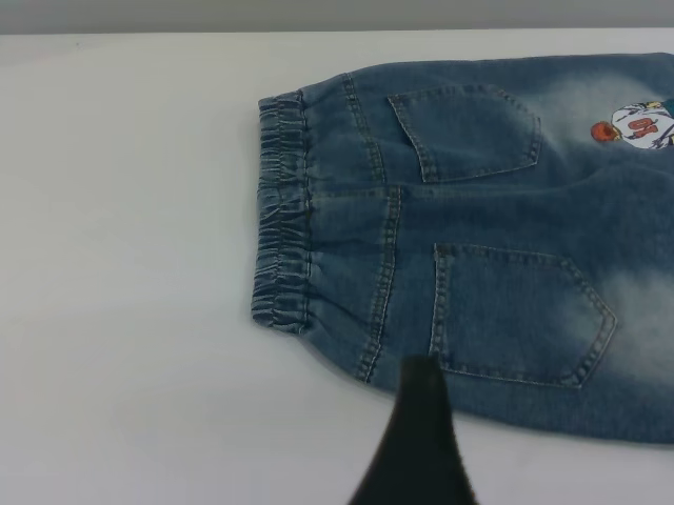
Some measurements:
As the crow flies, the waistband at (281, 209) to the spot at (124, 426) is 0.203 meters.
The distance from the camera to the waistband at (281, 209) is 0.530 meters.
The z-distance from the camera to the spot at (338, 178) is 0.560 meters.
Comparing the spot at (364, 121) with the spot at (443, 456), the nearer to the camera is the spot at (443, 456).
